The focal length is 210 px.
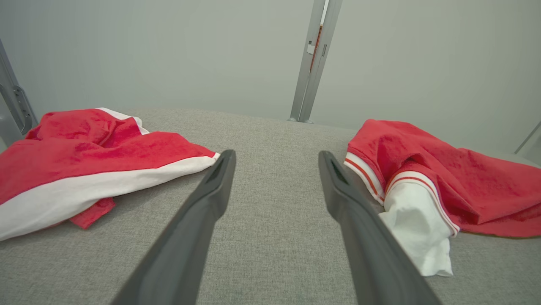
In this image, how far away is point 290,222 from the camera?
21.9cm

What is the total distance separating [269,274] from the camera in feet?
0.574

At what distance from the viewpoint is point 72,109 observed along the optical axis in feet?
2.397

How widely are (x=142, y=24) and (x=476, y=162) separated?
32.91 inches

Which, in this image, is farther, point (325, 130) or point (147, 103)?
point (147, 103)

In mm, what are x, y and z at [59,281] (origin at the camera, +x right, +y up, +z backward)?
(-162, -105, -148)

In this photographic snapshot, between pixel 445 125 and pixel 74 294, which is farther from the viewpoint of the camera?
pixel 445 125

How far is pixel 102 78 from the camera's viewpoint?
0.676 meters

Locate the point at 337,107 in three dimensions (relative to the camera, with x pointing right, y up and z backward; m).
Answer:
(0.242, 0.139, -0.739)

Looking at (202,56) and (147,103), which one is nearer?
(202,56)

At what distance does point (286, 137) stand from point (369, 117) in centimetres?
52.4

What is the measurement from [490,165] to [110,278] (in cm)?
45.9

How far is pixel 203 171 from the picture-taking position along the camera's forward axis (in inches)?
10.27

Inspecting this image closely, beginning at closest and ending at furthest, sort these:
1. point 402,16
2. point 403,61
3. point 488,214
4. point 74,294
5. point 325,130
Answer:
point 74,294, point 488,214, point 325,130, point 402,16, point 403,61

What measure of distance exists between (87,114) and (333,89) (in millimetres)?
653

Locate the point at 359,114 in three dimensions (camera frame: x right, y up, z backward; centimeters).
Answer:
(32.7, 11.7, -75.3)

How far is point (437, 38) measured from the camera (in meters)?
0.617

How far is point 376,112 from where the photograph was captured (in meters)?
0.749

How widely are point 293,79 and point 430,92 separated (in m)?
0.487

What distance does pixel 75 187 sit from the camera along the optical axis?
0.176 metres

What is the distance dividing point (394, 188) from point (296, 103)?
55.6cm

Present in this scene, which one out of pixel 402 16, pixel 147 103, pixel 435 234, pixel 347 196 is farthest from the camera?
pixel 147 103

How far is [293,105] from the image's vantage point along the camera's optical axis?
738mm
